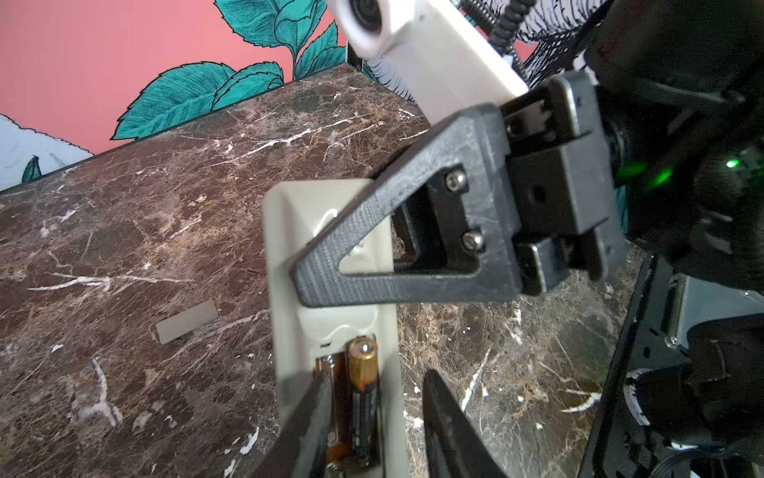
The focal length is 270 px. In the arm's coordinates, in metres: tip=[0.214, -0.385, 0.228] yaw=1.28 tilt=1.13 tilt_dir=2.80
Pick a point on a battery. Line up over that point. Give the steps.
Battery: pixel (362, 351)
Where the gripper would land: (371, 385)
Offset right in the picture ≈ -0.004 m
Offset up in the picture ≈ 0.009 m
Picture right, in the arm's axes = (cos(yaw), sin(yaw)) = (cos(1.28), sin(1.28)) = (0.287, 0.958)
Picture up, in the arm's axes = (-sin(yaw), cos(yaw)) = (-0.958, 0.287)
Move = offset right × picture right + offset up × picture up = -0.004 × (0.287, 0.958) + 0.009 × (-0.958, 0.287) = (-0.010, -0.001) m
New position = tip + move = (0.214, -0.385) + (-0.010, -0.001) = (0.204, -0.386) m
Distance to move = √((-0.010)² + (-0.001)²) = 0.010 m
Lined up before the move (within 0.02 m)? 0.010 < 0.02, so yes
